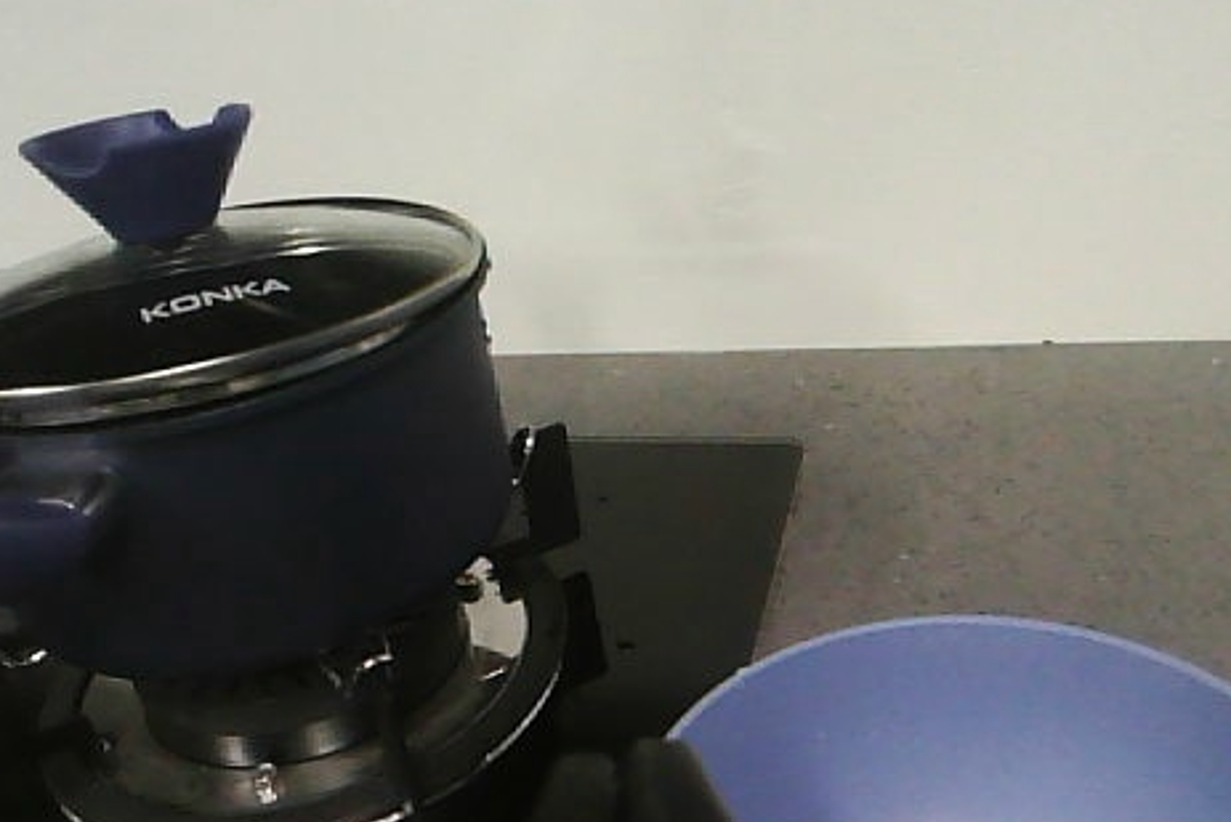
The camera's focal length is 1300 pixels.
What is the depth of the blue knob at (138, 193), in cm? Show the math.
Physical size ≈ 3.7 cm
Edge pixels: (133, 114), (142, 244)
Size in the image = √((142 − 133)² + (244 − 114)²) = 130 px
Depth = focal length × physical size ÷ size in the image = 1300 × 3.7 ÷ 130 = 37.0 cm
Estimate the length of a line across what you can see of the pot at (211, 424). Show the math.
Physical size ≈ 16.0 cm
Edge pixels: (133, 116), (140, 678)
Size in the image = √((140 − 133)² + (678 − 116)²) = 562 px
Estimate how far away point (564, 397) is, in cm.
63.3
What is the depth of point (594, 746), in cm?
41.1
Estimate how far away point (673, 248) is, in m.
0.640
